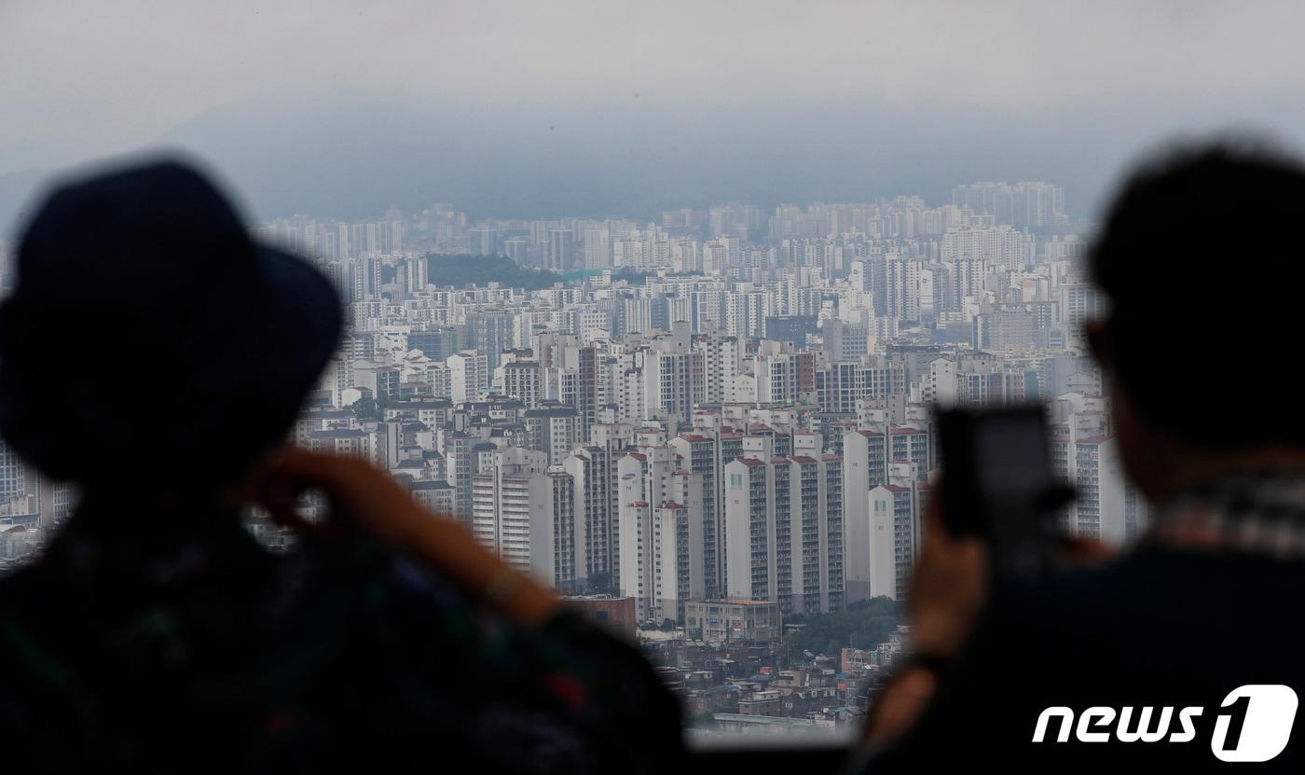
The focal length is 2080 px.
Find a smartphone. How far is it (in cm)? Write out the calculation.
Position in the image: (1001, 484)
Edge pixels: (978, 409), (1030, 574)
Size in the image = √((1030 − 978)² + (574 − 409)²) = 173 px
Physical size ≈ 15.0 cm
Distance from the camera = focal length × physical size / size in the image = 2080 × 15.0 / 173 = 180.3 cm
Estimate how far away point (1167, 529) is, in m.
1.61
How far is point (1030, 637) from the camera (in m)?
1.59
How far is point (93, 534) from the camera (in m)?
1.76
